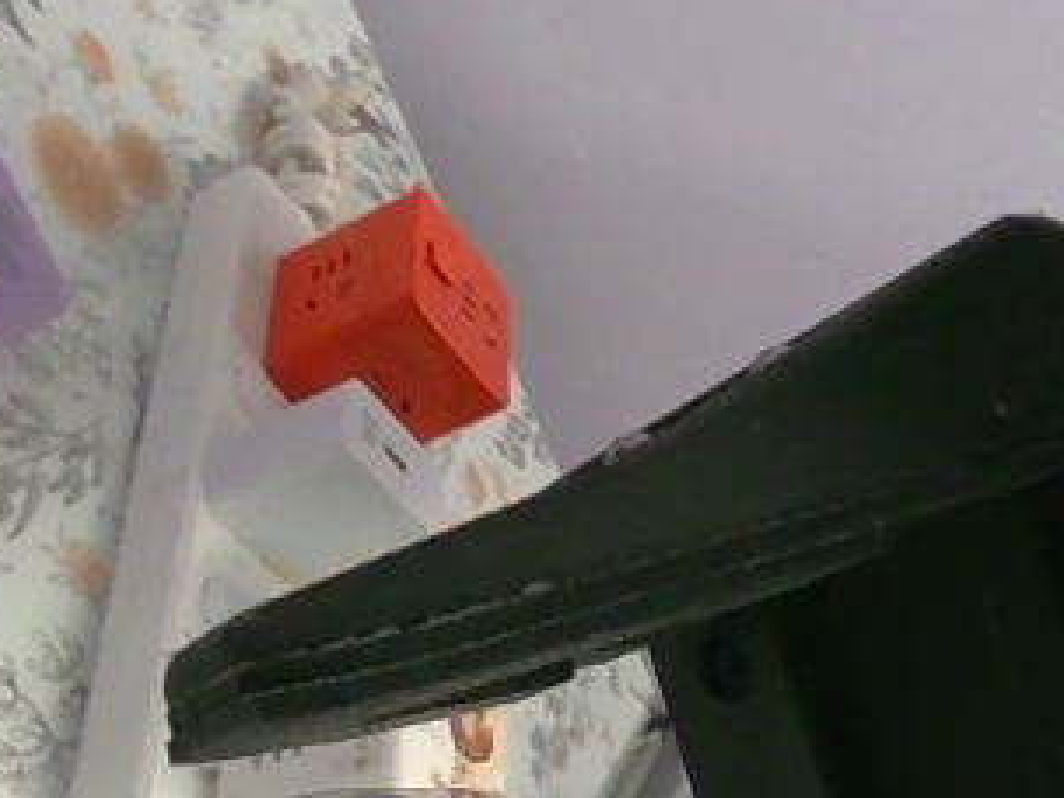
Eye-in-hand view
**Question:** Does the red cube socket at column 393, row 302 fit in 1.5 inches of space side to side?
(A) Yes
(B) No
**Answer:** (B)

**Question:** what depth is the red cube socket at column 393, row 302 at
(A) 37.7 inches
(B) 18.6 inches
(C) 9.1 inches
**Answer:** (B)

